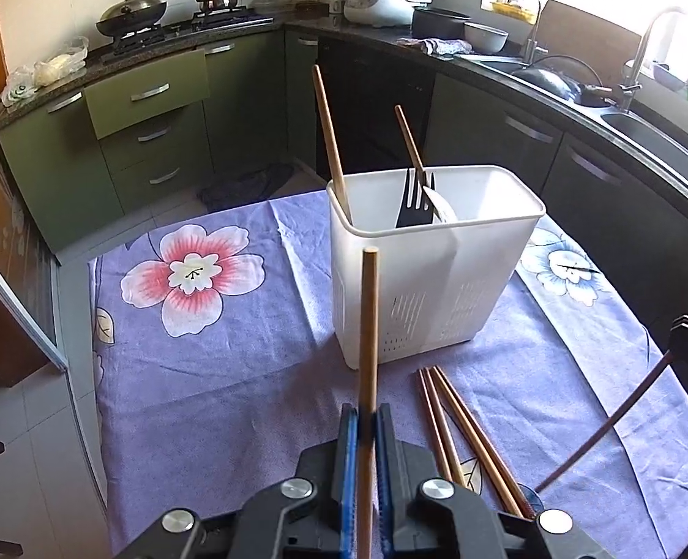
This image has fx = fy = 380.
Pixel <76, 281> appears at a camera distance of 1360 mm.
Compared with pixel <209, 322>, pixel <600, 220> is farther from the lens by 332 mm.
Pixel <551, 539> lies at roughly 53 mm from the camera.
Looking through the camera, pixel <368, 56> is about 1078 mm away.
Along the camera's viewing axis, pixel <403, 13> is 1154 mm out.
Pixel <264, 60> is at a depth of 1433 mm.
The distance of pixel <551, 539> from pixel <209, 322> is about 348 mm.
